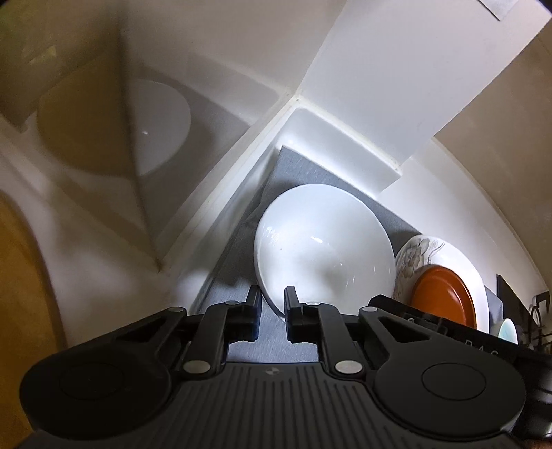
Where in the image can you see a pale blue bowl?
[509, 330]

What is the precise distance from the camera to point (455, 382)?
0.045 meters

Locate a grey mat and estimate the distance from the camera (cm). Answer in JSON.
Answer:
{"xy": [293, 172], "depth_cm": 26.4}

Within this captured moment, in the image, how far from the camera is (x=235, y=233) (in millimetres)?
226

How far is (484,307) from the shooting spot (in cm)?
26.5

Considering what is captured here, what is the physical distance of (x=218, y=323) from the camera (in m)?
0.086

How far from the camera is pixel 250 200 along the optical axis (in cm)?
24.1

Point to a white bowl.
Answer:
[324, 245]

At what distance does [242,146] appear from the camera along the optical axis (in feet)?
0.630

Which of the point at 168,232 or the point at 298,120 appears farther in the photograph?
the point at 298,120

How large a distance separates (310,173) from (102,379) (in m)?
0.260

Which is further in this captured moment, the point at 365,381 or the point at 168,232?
the point at 168,232

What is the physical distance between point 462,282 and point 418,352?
0.305m

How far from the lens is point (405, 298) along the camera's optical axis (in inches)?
9.60

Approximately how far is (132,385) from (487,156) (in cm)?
52.9

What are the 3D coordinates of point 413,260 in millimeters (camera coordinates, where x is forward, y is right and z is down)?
(265, 160, 30)

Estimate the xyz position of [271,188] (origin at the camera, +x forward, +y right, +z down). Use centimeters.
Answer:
(24.6, -0.2, -4.4)

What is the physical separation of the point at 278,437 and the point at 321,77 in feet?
0.968

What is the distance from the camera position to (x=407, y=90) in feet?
0.697

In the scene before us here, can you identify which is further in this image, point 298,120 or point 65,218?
point 298,120
